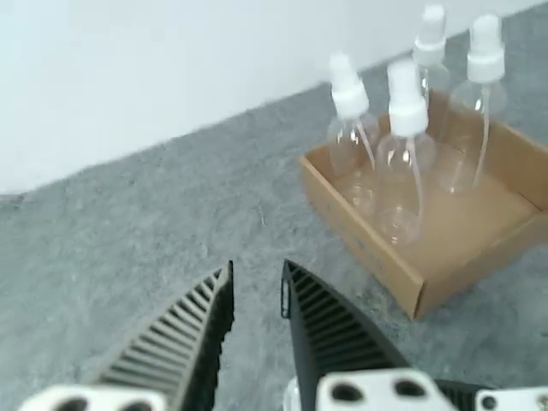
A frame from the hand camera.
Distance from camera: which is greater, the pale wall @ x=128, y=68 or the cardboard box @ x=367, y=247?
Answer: the pale wall
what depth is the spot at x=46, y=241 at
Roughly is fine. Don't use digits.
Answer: three hundred sixty-nine millimetres
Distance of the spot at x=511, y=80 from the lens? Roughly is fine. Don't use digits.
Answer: three hundred sixty-six millimetres
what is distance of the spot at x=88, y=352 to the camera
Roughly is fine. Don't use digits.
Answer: two hundred ninety millimetres
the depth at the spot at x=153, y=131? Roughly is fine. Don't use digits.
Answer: four hundred thirty-six millimetres
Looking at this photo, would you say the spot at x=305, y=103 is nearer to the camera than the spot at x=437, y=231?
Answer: no
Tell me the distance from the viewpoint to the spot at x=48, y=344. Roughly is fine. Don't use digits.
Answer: three hundred one millimetres
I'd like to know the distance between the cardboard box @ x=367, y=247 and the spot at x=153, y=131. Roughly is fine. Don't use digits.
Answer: two hundred eighty-five millimetres
